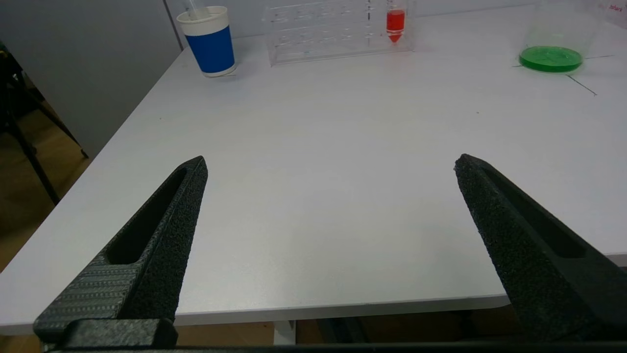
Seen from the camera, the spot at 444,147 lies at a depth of 12.5 in.
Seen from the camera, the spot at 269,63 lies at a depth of 20.6 in.
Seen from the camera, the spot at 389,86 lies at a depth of 16.4 in.
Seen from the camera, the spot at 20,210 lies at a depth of 64.6 in.
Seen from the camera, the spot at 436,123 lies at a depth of 13.7 in.
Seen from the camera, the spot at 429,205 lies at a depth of 10.5 in.
